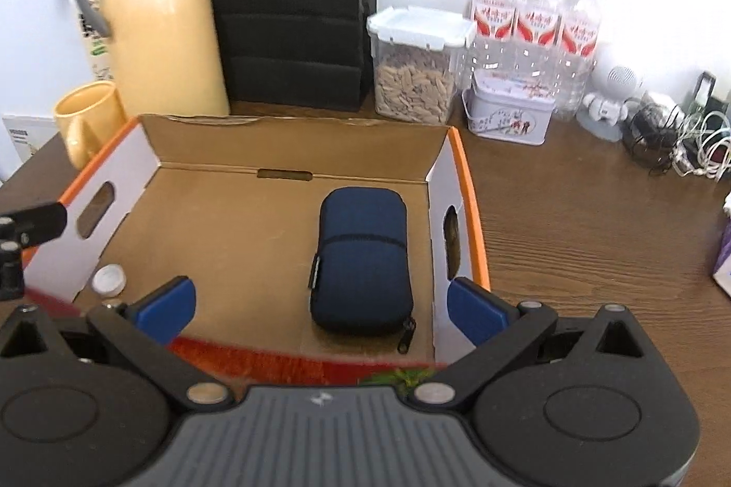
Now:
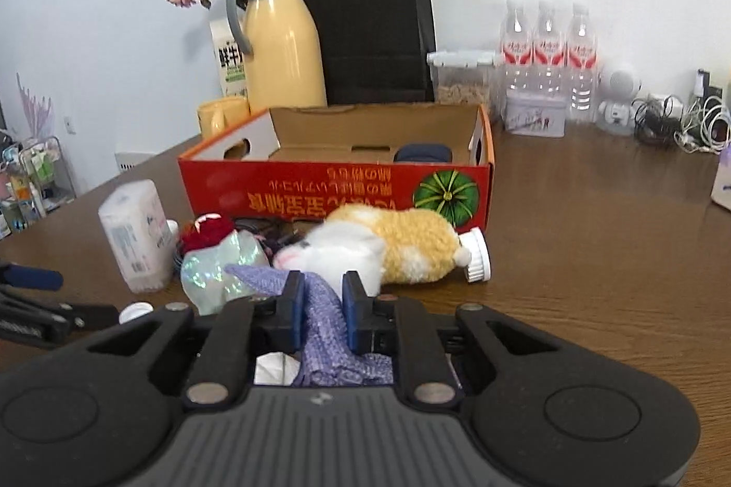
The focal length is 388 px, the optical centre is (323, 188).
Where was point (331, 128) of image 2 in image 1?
[229, 144]
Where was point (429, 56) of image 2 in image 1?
[371, 24]
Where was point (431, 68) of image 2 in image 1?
[373, 40]
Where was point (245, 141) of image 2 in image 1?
[108, 185]
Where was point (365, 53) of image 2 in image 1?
[278, 12]
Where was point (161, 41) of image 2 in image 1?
out of view
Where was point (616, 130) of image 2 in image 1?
[602, 131]
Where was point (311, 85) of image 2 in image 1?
[200, 69]
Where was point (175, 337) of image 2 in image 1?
on the gripper
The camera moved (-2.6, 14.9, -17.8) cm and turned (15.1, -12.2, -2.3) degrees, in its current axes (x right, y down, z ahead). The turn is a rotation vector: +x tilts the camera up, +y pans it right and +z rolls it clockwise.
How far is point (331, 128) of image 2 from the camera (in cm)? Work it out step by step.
Same point in image 1: (229, 144)
Lens distortion: small
With the camera's turn undone = (229, 144) rotated by (-15.1, 12.2, 2.3) degrees = (313, 245)
Parallax in y = 245 - 128 = 117 px
Pixels from centre = 245 - 188 = 57 px
Depth = (focal length * move down - pixels from centre * move ahead) / parallax = (388 * 14.9 - 57 * (-17.8)) / 117 = (5781.2 - (-1014.6)) / 117 = 6795.8 / 117 = 58.1 cm
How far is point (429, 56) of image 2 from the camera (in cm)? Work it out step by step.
Same point in image 1: (371, 24)
Lens distortion: too large to triangulate
Depth ≈ 61.2 cm
